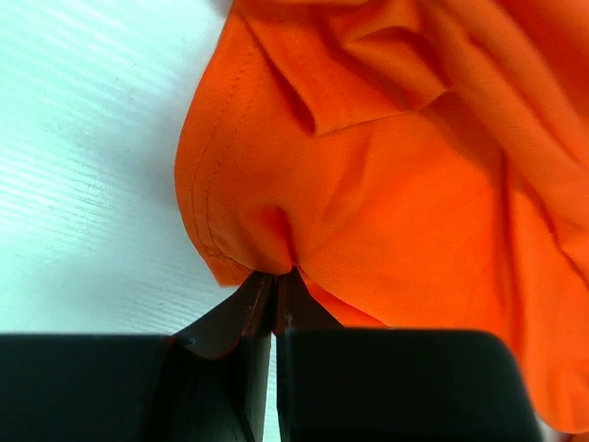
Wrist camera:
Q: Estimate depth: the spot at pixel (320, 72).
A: I'd say 0.130 m.
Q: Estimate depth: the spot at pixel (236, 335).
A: I'd say 0.080 m.
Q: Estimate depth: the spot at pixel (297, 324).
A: I'd say 0.085 m.
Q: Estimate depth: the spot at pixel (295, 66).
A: I'd say 0.128 m.
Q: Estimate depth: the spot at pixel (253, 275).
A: I'd say 0.128 m.
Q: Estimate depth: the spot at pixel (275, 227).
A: I'd say 0.140 m.
